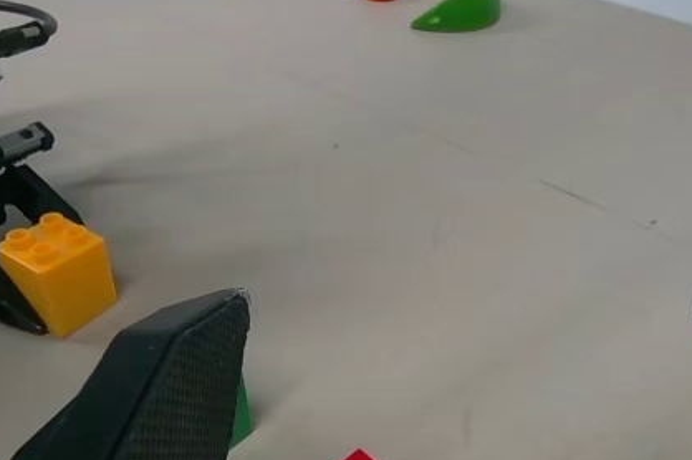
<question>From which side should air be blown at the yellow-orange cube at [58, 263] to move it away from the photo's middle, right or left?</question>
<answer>Right</answer>
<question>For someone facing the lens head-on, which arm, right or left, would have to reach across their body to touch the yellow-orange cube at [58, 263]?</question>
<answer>Left</answer>
